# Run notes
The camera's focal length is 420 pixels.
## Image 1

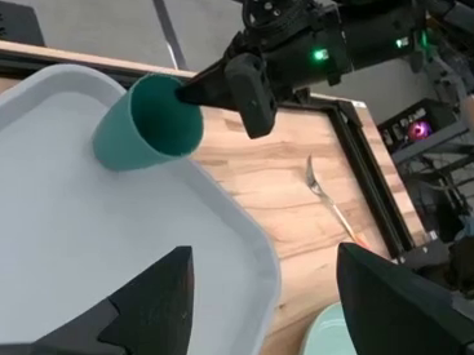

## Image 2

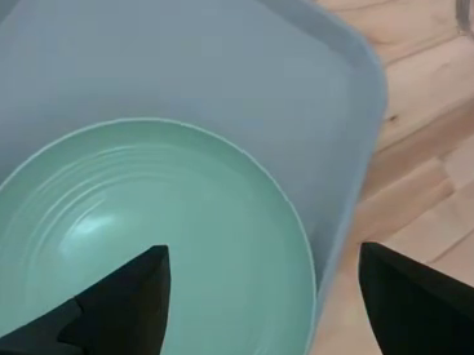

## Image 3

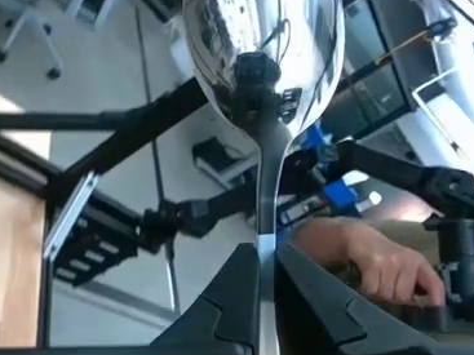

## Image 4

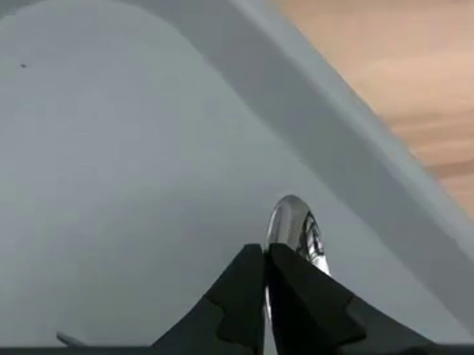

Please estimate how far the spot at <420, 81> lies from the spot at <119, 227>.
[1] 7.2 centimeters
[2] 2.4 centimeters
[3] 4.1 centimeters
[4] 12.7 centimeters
[4]
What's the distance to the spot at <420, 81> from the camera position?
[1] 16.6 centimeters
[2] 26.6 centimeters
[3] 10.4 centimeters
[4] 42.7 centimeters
[1]
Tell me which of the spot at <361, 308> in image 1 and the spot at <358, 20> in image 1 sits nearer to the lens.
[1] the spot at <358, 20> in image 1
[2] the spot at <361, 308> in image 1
[2]
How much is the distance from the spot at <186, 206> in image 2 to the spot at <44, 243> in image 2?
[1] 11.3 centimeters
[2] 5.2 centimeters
[1]
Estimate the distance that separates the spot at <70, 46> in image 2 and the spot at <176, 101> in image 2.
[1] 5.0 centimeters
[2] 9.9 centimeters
[2]
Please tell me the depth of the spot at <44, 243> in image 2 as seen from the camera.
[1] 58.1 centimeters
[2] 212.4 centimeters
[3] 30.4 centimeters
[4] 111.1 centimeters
[3]
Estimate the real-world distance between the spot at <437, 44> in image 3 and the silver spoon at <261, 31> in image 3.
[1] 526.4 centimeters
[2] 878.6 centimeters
[1]
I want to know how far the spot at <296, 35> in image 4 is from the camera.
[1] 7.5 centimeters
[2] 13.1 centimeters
[2]
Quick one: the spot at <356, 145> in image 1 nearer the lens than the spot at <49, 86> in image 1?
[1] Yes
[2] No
[2]
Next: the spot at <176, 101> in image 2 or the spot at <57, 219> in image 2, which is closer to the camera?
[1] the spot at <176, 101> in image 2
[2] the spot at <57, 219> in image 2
[2]
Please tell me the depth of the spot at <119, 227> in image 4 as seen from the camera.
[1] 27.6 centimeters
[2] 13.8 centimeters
[2]
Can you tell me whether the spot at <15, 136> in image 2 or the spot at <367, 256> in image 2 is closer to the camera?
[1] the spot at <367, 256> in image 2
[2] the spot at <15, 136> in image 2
[1]
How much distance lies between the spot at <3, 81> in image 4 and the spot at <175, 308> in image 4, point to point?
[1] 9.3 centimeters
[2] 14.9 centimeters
[1]
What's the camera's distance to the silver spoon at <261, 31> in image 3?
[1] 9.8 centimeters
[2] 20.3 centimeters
[1]
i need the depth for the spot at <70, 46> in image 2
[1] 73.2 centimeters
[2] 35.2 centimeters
[2]
